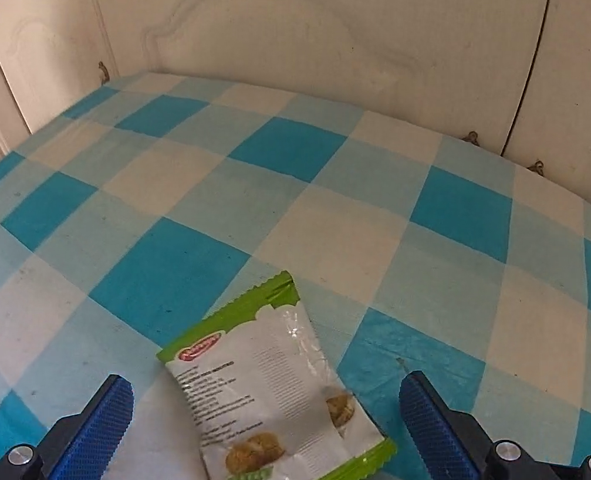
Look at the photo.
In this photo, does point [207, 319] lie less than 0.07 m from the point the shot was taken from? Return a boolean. false
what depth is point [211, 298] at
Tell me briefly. About 0.144 m from the camera.
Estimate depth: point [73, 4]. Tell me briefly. Maybe 0.300 m.
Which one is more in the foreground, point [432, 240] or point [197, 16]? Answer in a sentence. Point [432, 240] is the nearer one.
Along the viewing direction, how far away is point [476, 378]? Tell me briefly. Estimated at 0.121 m.
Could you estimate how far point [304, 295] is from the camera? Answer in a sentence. The camera is 0.146 m from point [304, 295].
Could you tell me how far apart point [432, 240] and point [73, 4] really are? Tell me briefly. Around 0.450 m.
